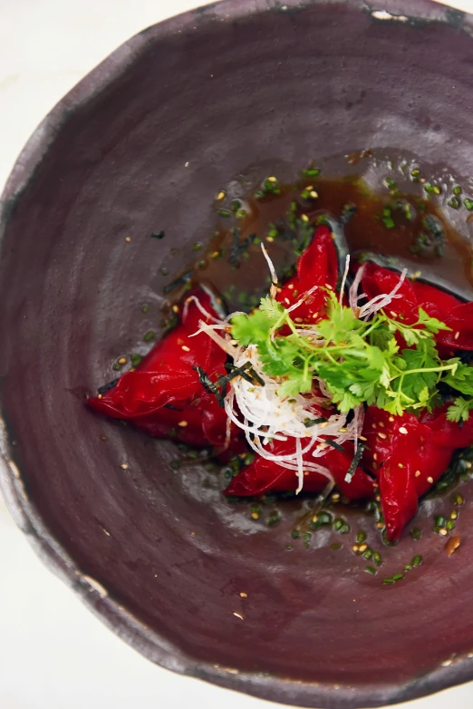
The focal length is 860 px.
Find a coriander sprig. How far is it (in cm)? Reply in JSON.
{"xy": [356, 357], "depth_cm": 26.0}
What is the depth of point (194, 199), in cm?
29.8
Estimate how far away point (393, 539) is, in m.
0.285
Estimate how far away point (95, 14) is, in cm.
31.7
